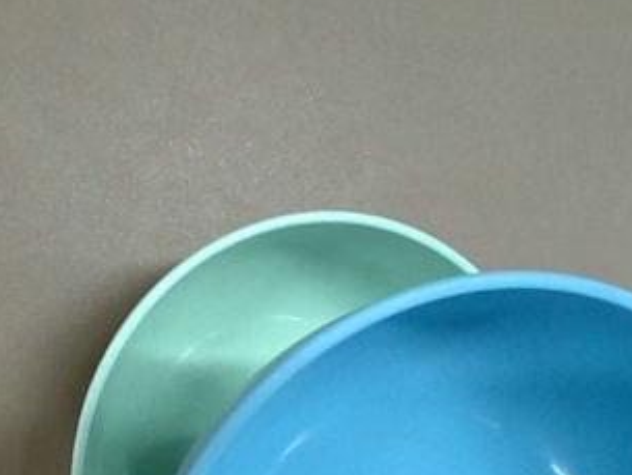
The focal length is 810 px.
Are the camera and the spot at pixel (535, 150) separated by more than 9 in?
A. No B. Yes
B
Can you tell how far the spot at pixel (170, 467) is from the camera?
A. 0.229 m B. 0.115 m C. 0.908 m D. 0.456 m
A
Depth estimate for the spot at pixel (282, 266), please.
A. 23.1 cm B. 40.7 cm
A
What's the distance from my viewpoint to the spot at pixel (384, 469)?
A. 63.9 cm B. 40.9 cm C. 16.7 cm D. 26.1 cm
C
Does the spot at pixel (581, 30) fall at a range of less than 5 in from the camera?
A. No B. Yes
A
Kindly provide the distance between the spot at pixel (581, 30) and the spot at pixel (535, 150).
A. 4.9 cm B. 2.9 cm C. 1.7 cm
A
